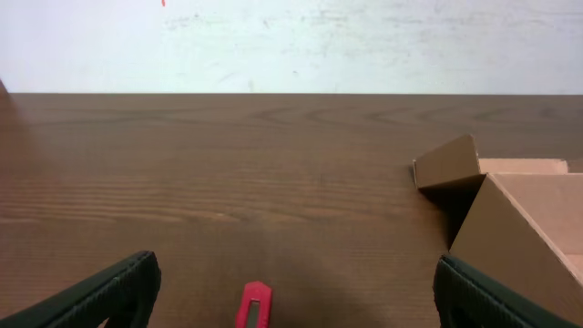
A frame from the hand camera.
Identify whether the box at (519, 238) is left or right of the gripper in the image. Right
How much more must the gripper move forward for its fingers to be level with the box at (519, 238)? 9.0 cm
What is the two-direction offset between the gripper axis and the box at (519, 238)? 15.7 cm right, then 6.3 cm down
